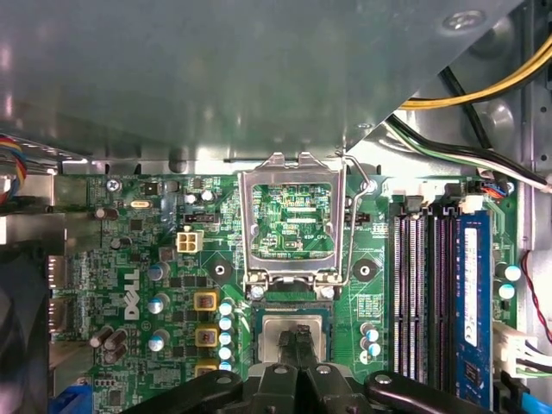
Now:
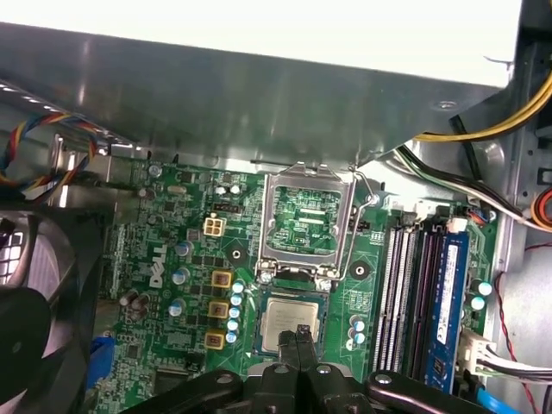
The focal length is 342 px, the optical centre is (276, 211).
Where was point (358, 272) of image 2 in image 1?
[363, 272]
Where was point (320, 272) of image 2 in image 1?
[319, 278]
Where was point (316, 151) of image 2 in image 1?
[295, 137]
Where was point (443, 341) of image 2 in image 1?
[474, 343]
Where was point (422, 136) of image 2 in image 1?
[417, 104]
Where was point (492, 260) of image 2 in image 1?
[516, 239]
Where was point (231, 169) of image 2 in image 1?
[202, 172]
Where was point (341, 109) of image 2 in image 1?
[304, 59]
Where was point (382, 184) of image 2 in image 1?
[378, 167]
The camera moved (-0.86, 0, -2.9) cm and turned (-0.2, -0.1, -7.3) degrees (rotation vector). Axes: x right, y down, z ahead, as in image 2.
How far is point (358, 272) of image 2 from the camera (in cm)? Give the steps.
In image 1: (363, 272)
Lens distortion: small
Corrected for the turn = (363, 272) rotated by (0.2, 0.1, 7.3) degrees = (355, 281)
Disparity in y = 281 − 272 = 9 px, too small to triangulate
Depth ≈ 20.6 cm
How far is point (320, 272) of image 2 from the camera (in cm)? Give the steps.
In image 1: (319, 278)
Lens distortion: small
Corrected for the turn = (319, 278) rotated by (0.2, 0.1, 7.3) degrees = (311, 282)
Disparity in y = 282 − 272 = 10 px
Pixels from centre = 282 − 211 = 71 px
Depth = (focal length × move down − pixels from centre × move ahead) ÷ disparity = (342 × 0 − 71 × (-2.9)) ÷ 10 = (0 − (-205.9)) ÷ 10 = 205.9 ÷ 10 = 20.6 cm
